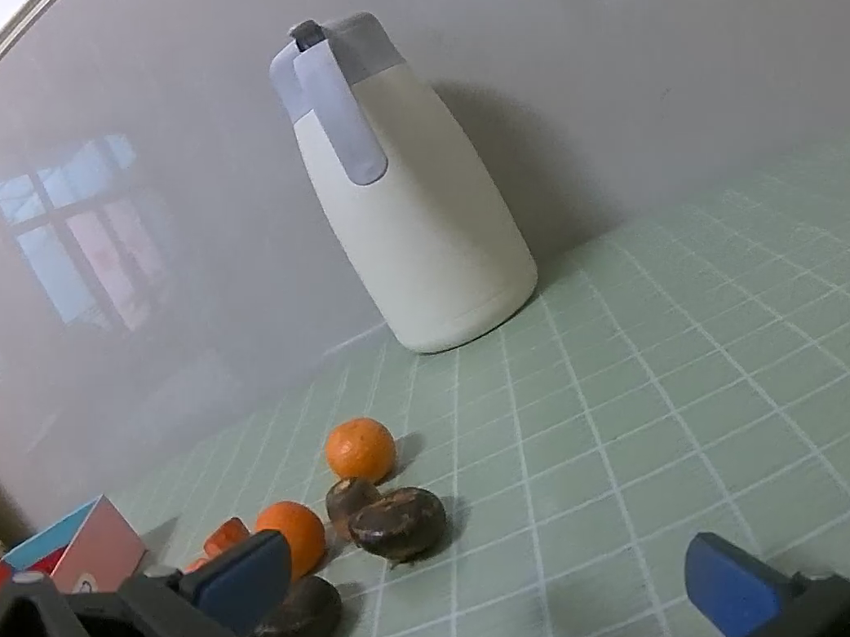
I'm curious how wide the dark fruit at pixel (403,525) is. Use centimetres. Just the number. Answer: 3.9
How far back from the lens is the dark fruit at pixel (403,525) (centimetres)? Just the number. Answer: 24.3
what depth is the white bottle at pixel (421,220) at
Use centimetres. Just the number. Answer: 40.4
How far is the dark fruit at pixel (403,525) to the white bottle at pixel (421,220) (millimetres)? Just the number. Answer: 238
